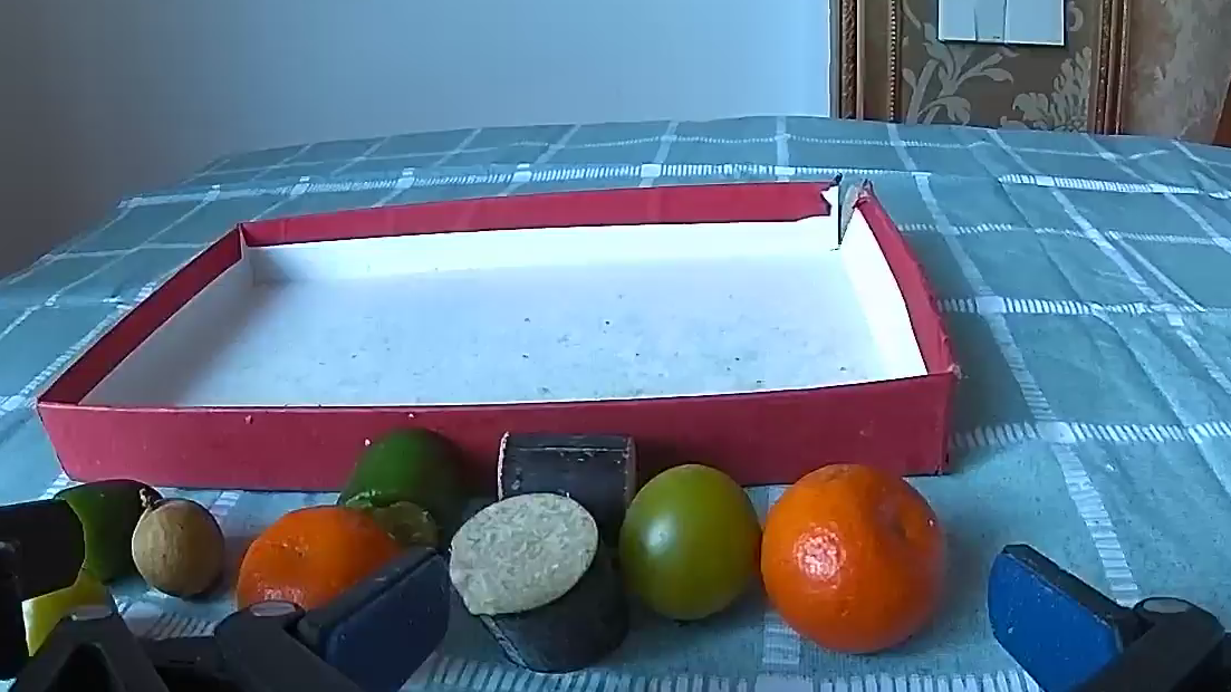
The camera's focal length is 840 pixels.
the green fruit @ (689, 540) how wide
(Unit: centimetres) -> about 3.4 centimetres
Find the depth of the green fruit @ (689, 540). (Unit: centimetres) -> about 18.7 centimetres
